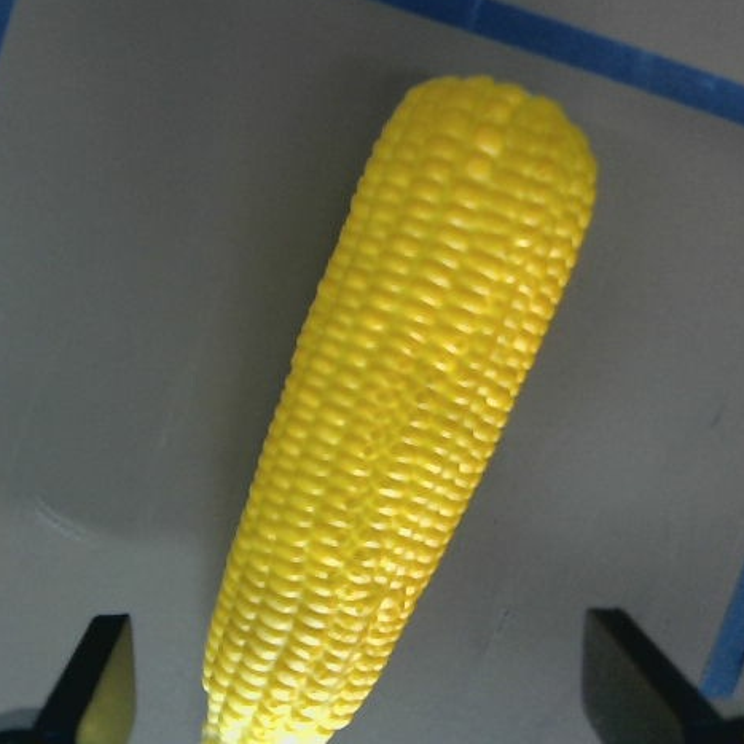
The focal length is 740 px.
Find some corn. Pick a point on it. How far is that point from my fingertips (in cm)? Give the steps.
Where the fingertips would meet: at (351, 628), depth ≈ 16.0 cm
Corn: at (454, 257), depth ≈ 14.7 cm
Forward = object depth − fingertip depth = 14.7 − 16.0 = -1.3 cm
Right of the fingertips ≈ 2.0 cm
Down from the fingertips ≈ -7.9 cm
Straight-line distance = √(forward² + right² + down²) = √((-1.3)² + 2.0² + (-7.9)²) = 8.3 cm
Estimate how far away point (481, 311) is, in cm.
14.8
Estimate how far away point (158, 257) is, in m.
0.191
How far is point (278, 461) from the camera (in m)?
0.162
